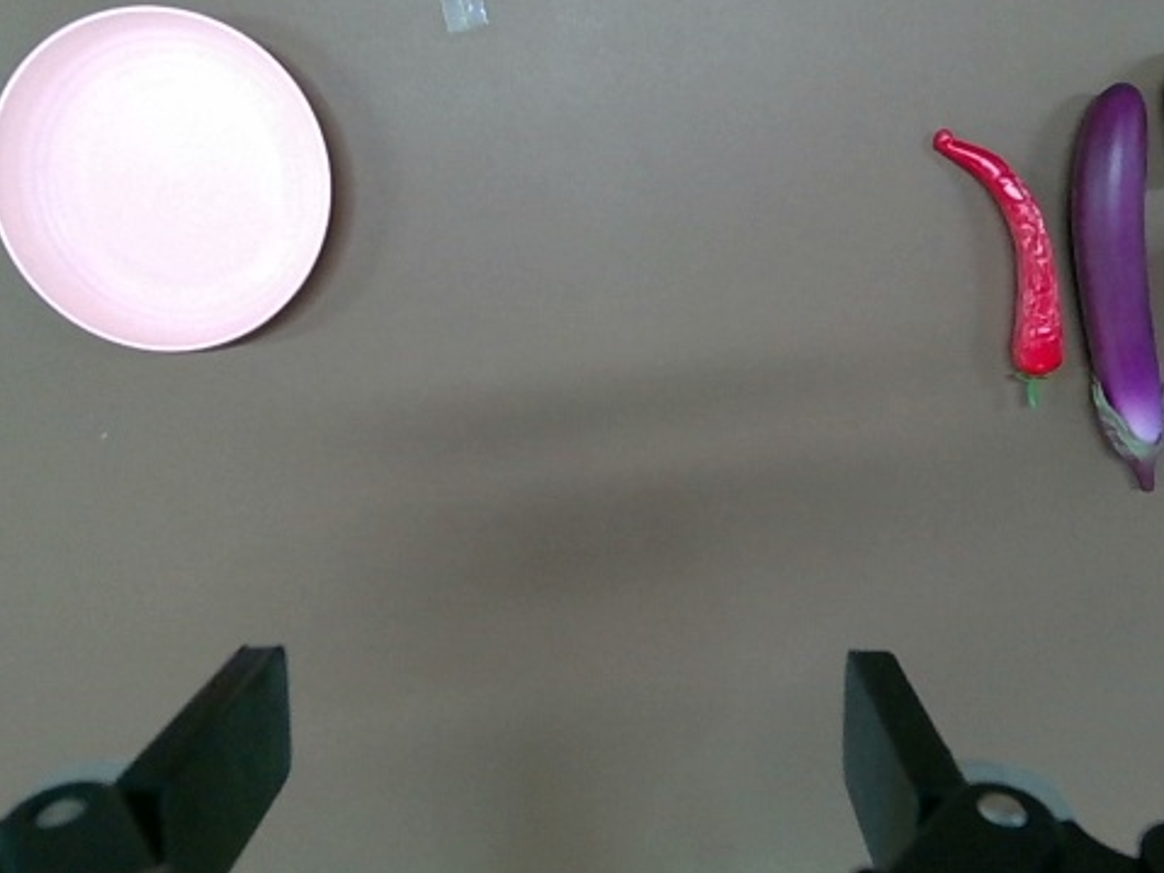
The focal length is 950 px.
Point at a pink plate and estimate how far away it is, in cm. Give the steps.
Location: (154, 151)
Endpoints: (32, 52), (283, 303)
Span in the image = sqrt((283 - 32)**2 + (303 - 52)**2) = 355 px
Physical span ~ 20.1 cm
Depth = focal length * physical span / span in the image = 950 * 20.1 / 355 = 53.8 cm
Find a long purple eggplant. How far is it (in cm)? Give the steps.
Location: (1111, 144)
Endpoints: (1104, 92), (1126, 461)
Span in the image = sqrt((1126 - 1104)**2 + (461 - 92)**2) = 370 px
Physical span ~ 22.4 cm
Depth = focal length * physical span / span in the image = 950 * 22.4 / 370 = 57.5 cm
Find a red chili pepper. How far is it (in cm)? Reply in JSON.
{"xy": [1041, 327], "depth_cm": 56.1}
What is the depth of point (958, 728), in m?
0.62
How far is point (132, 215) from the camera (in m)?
0.56
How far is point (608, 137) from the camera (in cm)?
56.5
